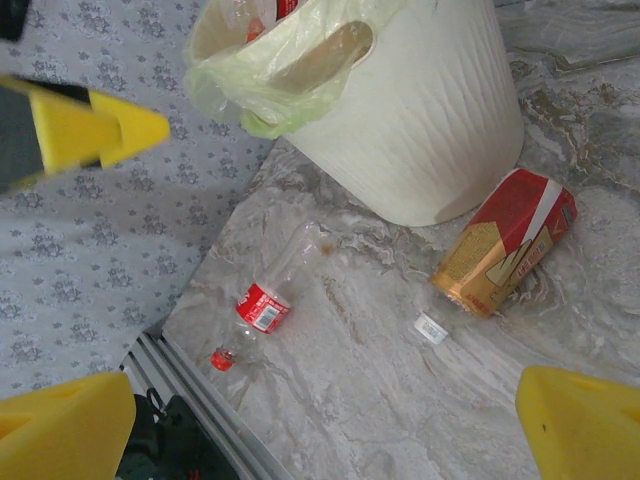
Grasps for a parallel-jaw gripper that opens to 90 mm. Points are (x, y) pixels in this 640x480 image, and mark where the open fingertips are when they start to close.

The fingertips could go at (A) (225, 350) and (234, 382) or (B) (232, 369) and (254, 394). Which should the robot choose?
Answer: A

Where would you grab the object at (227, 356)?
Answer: [[228, 377], [239, 349]]

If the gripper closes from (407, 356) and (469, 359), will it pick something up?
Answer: No

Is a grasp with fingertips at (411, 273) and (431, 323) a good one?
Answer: No

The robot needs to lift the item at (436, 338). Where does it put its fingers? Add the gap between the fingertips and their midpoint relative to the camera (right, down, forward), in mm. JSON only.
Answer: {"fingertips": [[425, 348], [452, 320]], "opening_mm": 39, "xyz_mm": [117, 94, 388]}

